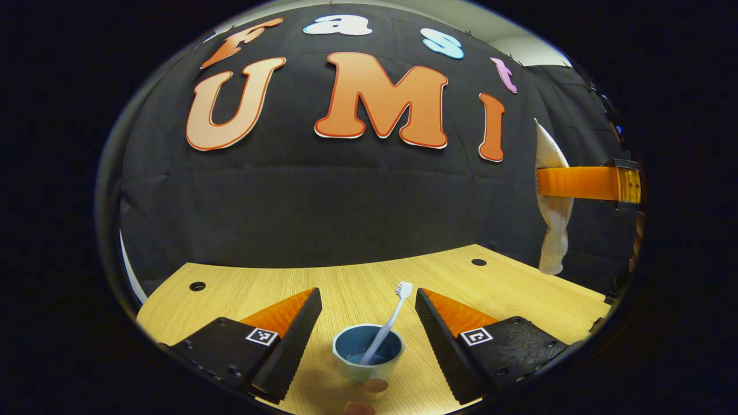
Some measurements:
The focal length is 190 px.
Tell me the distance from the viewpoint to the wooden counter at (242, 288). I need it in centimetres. 35.1 centimetres
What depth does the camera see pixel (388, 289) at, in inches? 16.7 inches
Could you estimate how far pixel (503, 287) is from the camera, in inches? 14.6 inches
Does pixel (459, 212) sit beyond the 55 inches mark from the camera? no
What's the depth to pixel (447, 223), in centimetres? 60.3 centimetres
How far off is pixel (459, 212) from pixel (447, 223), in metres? 0.069 metres
